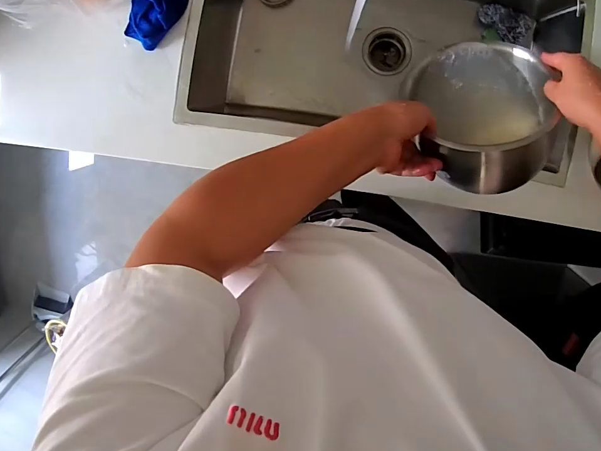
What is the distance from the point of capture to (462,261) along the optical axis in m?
1.441

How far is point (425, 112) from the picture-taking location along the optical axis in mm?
428

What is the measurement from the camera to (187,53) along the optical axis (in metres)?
0.610

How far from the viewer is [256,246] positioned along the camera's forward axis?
0.378 metres

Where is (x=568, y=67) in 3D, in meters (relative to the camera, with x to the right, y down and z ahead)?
(0.315, -0.190, 0.350)

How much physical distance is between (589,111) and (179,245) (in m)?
0.434

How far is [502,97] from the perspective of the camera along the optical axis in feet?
1.662

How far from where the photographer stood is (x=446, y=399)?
0.204 metres

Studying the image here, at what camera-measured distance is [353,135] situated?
0.388 metres

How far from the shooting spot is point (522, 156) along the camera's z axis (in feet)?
1.479

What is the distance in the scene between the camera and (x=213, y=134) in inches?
26.77

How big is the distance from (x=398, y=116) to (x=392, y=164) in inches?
2.38

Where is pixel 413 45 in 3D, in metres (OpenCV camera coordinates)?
(0.243, -0.403, 0.765)

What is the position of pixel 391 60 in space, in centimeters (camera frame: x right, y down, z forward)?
(20.3, -38.3, 81.9)
